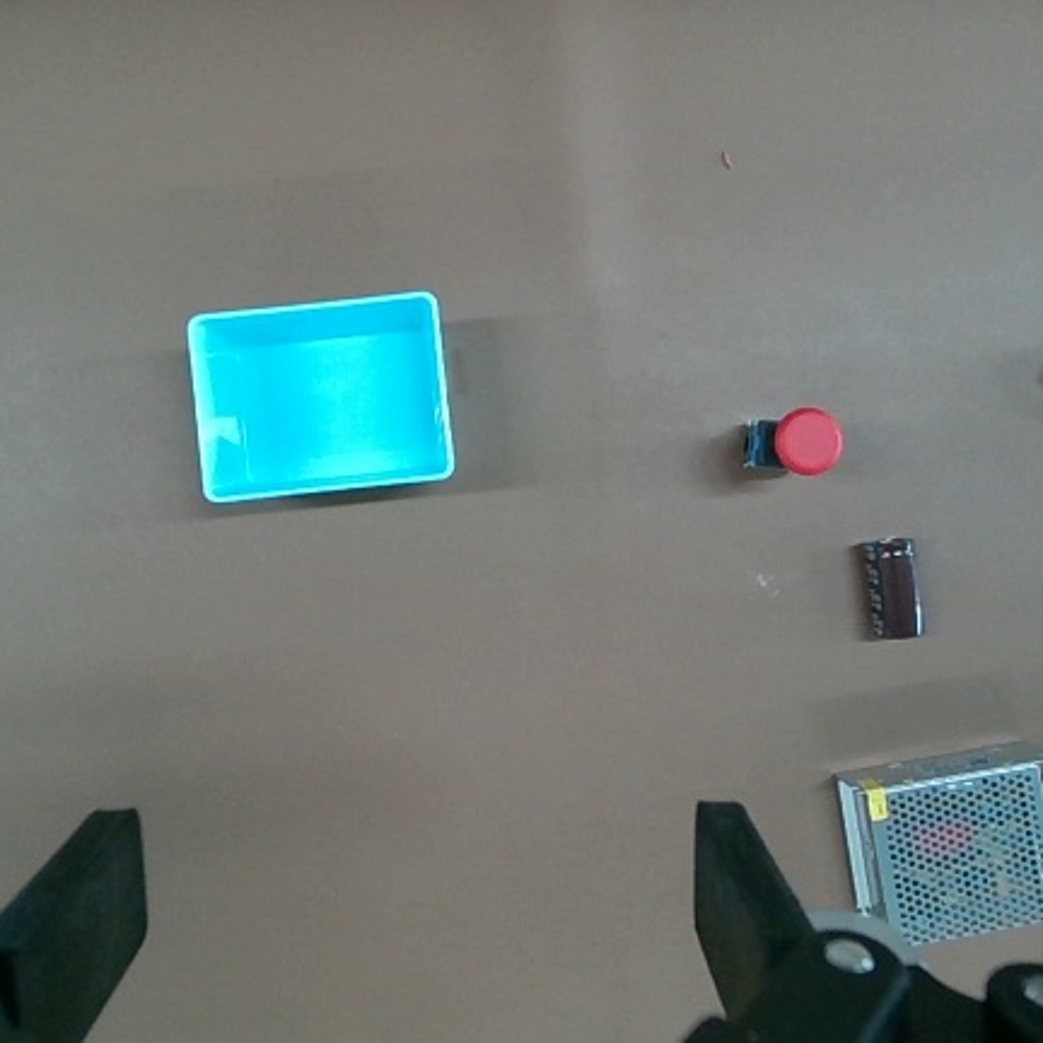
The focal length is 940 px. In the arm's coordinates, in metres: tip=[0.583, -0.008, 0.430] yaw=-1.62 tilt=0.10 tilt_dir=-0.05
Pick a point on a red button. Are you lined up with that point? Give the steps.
Red button: at (810, 440)
Where the gripper would land: (470, 579)
Offset right in the image ≈ 0.194 m
Offset up in the image ≈ 0.081 m
Image right, in the arm's axes = (cos(yaw), sin(yaw)) = (cos(-1.62), sin(-1.62)) = (-0.049, -0.999)
Image up, in the arm's axes = (-sin(yaw), cos(yaw)) = (0.999, -0.049)
Move = offset right · image right + offset up · image up = 0.194 · (-0.049, -0.999) + 0.081 · (0.999, -0.049) = (0.071, -0.198) m
Goal = tip + move = (0.583, -0.008) + (0.071, -0.198) = (0.654, -0.206) m
Distance to move = √(0.071² + (-0.198)²) = 0.210 m
Lined up (within 0.02 m)? 0.210 ≥ 0.02, so no
